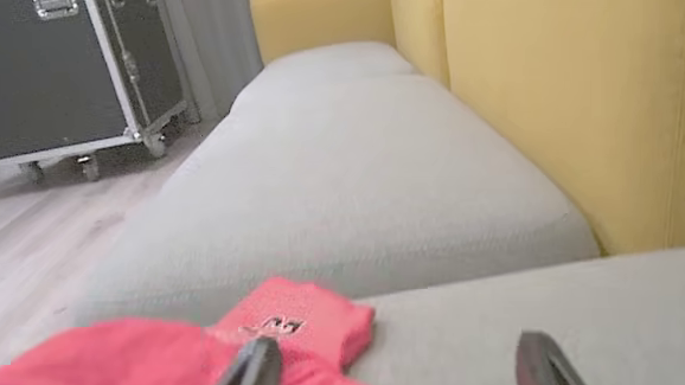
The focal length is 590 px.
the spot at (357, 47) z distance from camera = 8.1 feet
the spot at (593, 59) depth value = 2.0 feet
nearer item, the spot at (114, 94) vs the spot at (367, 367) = The spot at (367, 367)
